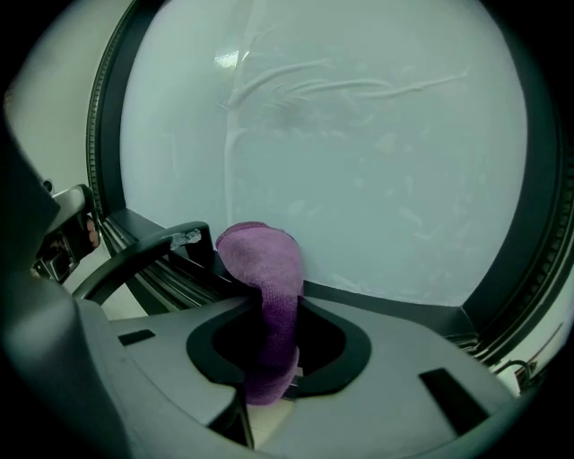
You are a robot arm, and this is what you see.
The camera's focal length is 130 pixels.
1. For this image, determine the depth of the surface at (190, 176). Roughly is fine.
14 centimeters.
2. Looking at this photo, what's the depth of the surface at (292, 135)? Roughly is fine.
10 centimeters.
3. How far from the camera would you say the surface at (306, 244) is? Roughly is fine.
13 centimeters.
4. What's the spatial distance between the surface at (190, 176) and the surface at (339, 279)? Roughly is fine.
21 centimeters.
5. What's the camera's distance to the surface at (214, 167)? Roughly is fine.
13 centimeters.
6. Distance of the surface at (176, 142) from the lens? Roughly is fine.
13 centimeters.
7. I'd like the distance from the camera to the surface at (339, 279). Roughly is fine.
14 centimeters.
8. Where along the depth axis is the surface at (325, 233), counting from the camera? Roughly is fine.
12 centimeters.
